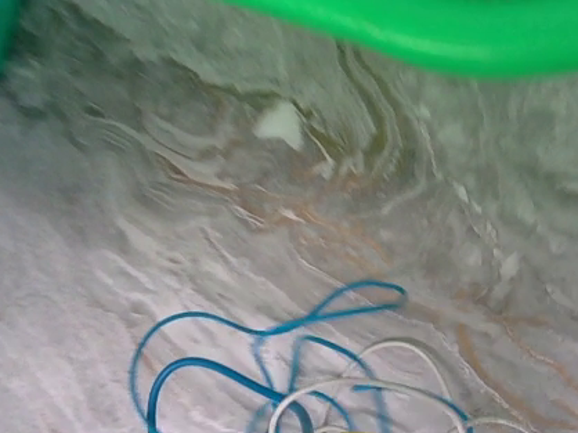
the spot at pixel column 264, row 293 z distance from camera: 214 mm
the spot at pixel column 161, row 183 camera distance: 239 mm
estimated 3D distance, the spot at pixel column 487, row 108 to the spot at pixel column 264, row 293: 109 mm
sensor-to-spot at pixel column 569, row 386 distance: 168 mm
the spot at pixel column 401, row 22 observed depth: 108 mm
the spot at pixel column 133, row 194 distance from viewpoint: 244 mm
